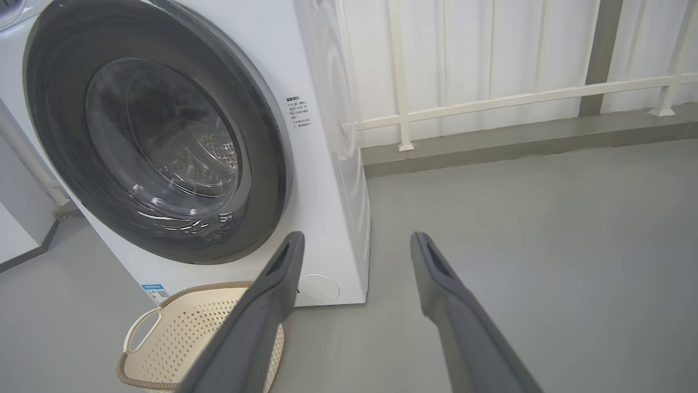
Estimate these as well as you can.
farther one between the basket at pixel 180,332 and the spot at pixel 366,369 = the basket at pixel 180,332
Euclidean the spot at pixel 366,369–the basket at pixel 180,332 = 42.7cm
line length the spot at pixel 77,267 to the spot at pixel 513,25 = 199.2cm
